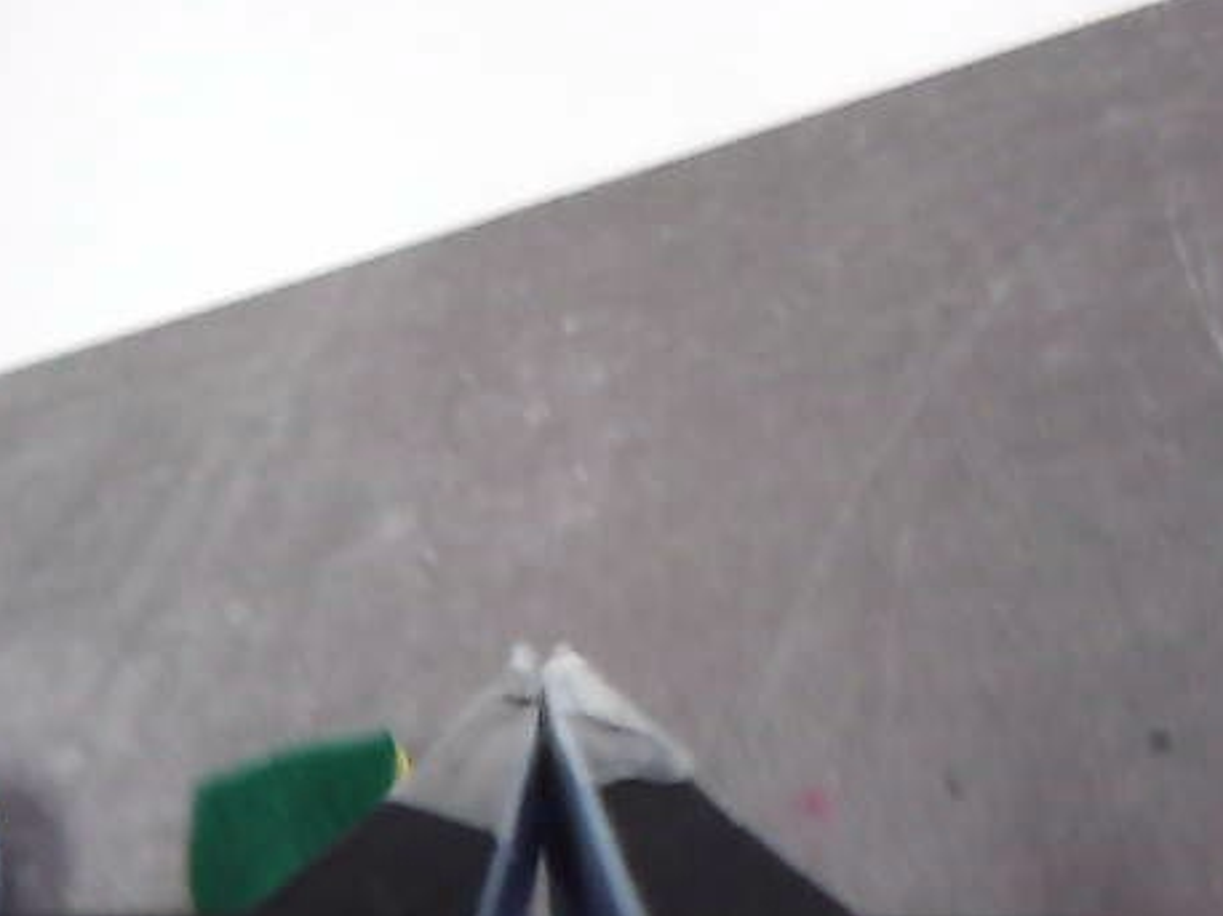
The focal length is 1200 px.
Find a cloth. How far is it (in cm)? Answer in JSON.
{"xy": [292, 818], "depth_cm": 34.7}
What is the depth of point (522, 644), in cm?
43.2
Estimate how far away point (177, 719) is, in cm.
46.5
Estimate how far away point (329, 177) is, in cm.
79.4
